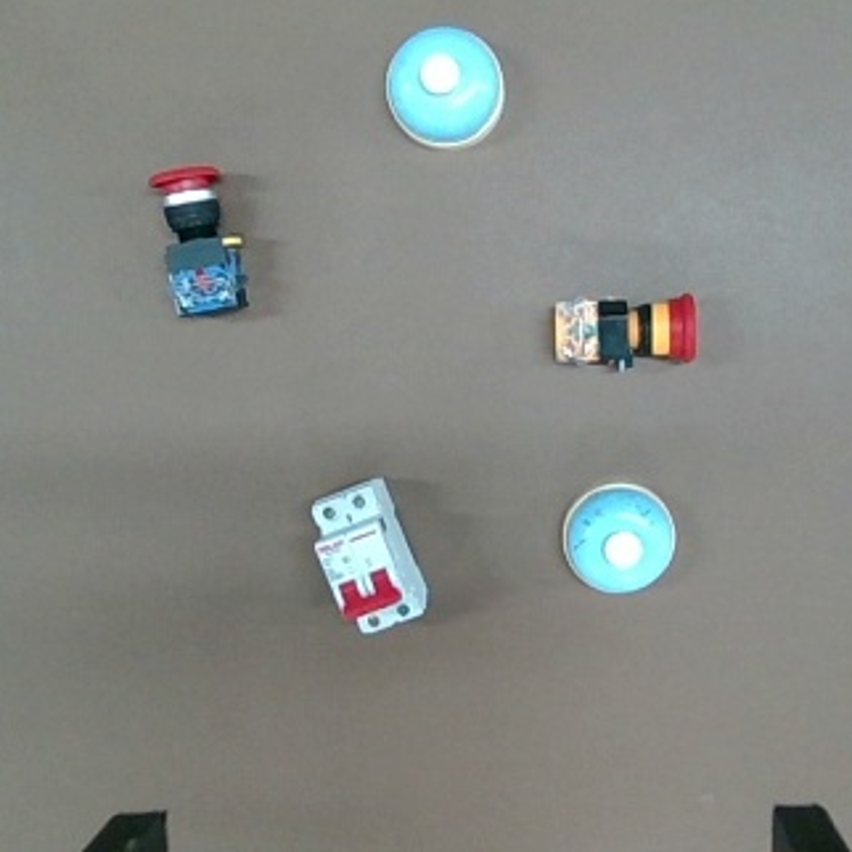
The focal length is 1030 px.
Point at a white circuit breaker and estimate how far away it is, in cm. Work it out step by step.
Pixel: (363, 554)
Edges: (341, 493), (394, 626)
Span in pixels = sqrt((394 - 341)^2 + (626 - 493)^2) = 143 px
Physical span ≈ 7.7 cm
Depth = focal length * physical span / span in pixels = 1030 * 7.7 / 143 = 55.5 cm
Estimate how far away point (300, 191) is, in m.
0.57
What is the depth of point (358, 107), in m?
0.57
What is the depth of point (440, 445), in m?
0.59
